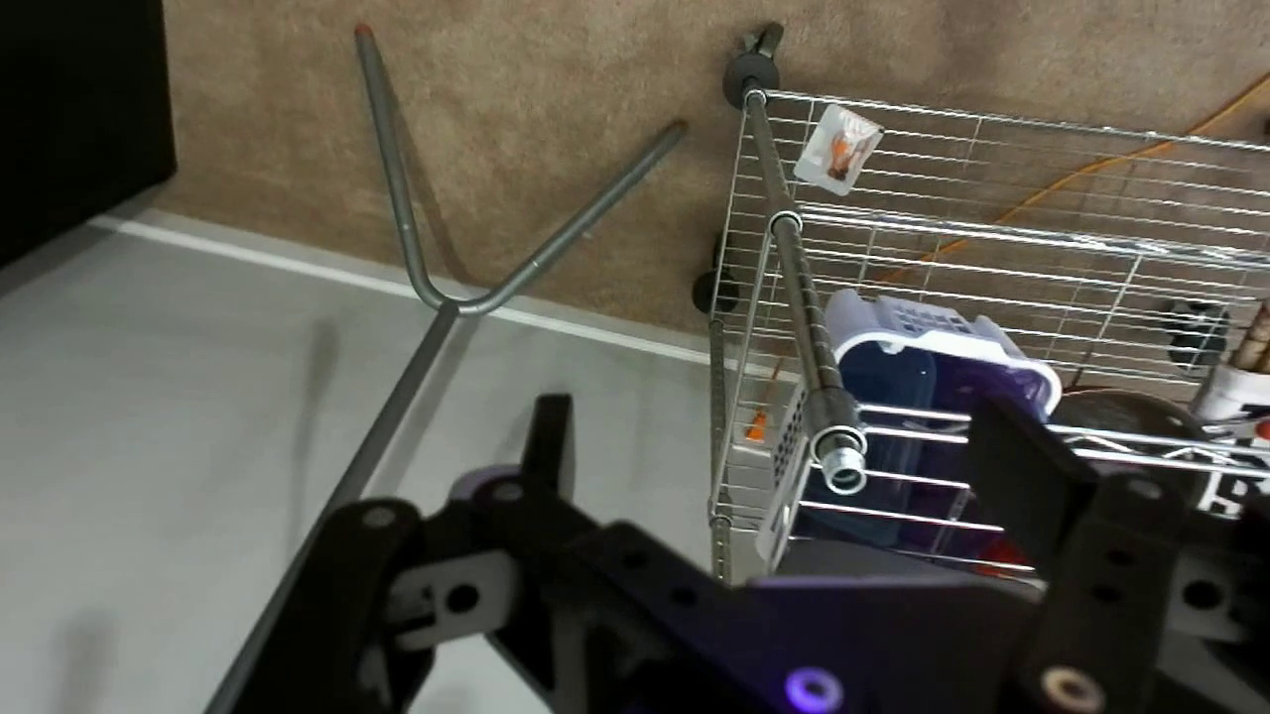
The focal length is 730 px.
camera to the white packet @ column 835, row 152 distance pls 1.08 m
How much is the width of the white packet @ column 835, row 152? 0.09 m
